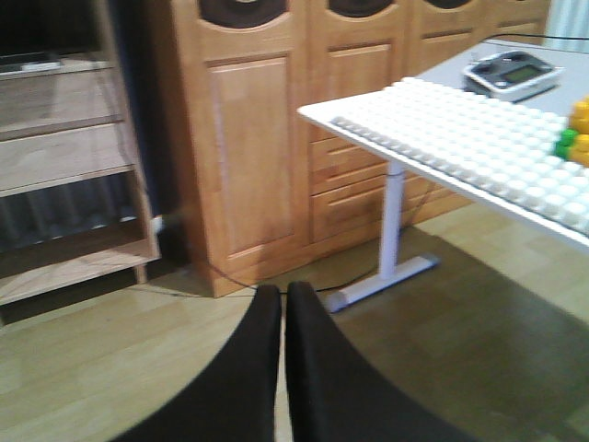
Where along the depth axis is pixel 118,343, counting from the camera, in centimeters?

approx. 141.8 centimeters

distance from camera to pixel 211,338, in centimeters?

approx. 132.2 centimeters

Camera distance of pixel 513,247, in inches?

approx. 69.9 inches

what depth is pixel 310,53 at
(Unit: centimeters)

approx. 136.9 centimeters

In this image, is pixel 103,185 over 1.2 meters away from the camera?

yes

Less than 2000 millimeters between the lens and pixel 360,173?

yes

